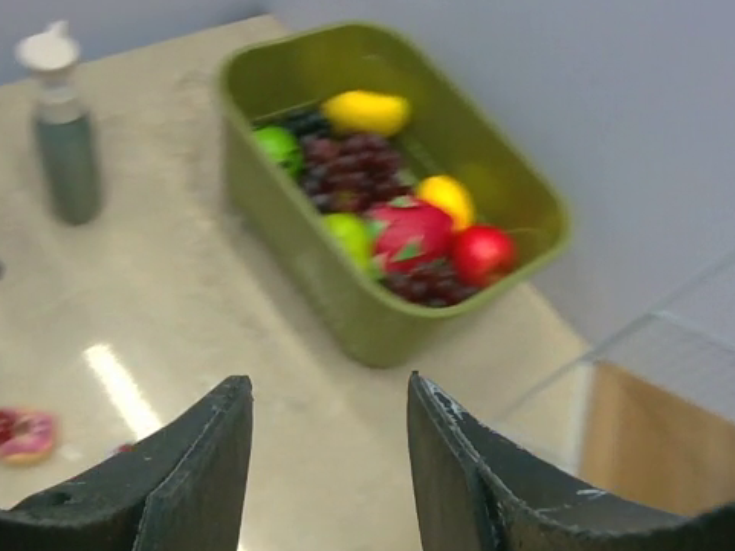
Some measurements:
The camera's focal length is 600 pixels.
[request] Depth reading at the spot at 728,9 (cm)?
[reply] about 53.5 cm
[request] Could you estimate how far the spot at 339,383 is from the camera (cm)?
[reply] about 65.8 cm
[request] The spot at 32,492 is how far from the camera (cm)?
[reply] about 51.3 cm
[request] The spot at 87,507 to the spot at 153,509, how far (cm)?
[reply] about 0.7 cm
